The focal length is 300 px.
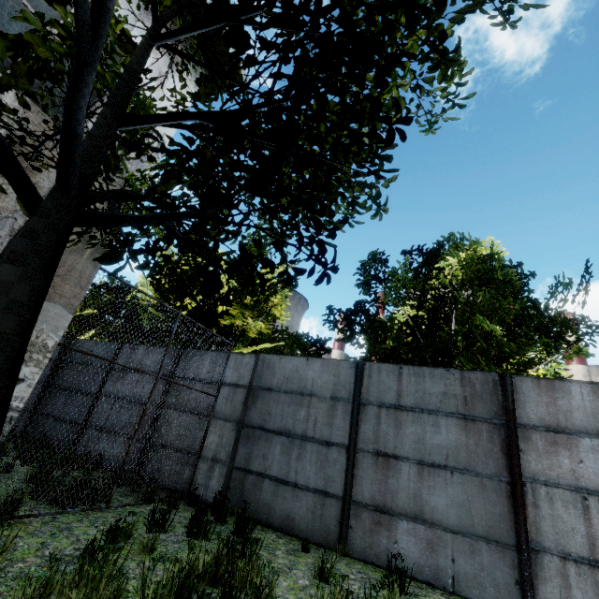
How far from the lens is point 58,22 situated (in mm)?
3047

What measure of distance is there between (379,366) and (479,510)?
3.01 meters

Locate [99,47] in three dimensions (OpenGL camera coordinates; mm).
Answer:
(-1045, 1319, -1566)

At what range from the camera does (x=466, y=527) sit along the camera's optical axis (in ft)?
17.1

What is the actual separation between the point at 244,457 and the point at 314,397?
220 centimetres

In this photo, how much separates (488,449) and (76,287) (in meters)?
7.73

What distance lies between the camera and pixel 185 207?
3.26m

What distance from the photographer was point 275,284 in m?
11.4

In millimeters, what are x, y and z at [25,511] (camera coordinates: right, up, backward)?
(-4235, -3279, -4633)

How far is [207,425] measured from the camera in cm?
793

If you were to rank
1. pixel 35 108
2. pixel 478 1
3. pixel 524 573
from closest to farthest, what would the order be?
pixel 478 1
pixel 35 108
pixel 524 573

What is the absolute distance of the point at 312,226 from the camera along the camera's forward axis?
3.82 metres

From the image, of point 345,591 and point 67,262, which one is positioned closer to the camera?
point 345,591

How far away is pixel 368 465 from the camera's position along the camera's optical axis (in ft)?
20.2

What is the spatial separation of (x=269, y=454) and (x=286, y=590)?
314 cm

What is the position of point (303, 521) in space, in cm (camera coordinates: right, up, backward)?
(9, -457, -616)

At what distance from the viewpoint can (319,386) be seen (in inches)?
285

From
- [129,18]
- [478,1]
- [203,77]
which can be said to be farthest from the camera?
[129,18]

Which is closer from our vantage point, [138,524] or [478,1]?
[478,1]

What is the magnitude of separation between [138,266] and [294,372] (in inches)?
199

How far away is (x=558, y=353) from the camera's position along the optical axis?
8195 mm

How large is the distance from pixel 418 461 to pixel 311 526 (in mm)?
2546
